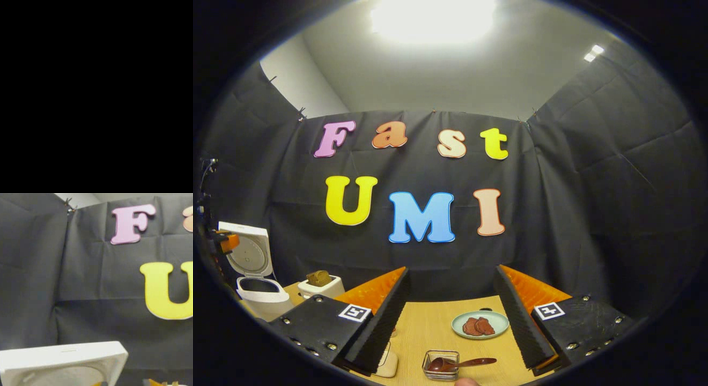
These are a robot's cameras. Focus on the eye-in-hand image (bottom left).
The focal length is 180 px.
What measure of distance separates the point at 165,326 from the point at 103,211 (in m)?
0.98

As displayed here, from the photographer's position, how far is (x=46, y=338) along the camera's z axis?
915mm

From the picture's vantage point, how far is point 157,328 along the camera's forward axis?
2.522 ft

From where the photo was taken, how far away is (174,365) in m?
0.68

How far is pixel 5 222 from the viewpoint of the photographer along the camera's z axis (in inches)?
30.65

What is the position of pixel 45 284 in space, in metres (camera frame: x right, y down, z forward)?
(-0.300, -0.039, 0.993)

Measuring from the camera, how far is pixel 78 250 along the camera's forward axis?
1.10m

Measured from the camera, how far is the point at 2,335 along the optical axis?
69.3 cm

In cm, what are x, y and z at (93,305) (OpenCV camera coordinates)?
(-1.7, 9.7, 92.9)

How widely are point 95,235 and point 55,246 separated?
0.882 ft

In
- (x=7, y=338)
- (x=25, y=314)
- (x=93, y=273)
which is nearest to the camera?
(x=7, y=338)

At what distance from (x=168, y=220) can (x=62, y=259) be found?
0.72 m

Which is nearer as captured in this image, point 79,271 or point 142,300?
point 142,300

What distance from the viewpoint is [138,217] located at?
101.6 cm

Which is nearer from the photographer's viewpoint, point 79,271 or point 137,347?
point 137,347

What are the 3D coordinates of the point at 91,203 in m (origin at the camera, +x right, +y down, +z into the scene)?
(-0.136, -1.607, 2.514)

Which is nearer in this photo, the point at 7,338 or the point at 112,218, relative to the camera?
the point at 7,338

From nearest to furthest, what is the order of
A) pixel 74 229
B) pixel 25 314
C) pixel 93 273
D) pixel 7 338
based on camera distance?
pixel 7 338 < pixel 25 314 < pixel 93 273 < pixel 74 229

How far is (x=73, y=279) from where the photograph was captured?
40.38 inches

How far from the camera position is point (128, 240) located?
0.99m

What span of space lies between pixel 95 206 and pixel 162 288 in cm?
89.9

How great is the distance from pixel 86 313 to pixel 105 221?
0.70 m

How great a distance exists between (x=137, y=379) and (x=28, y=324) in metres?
0.64
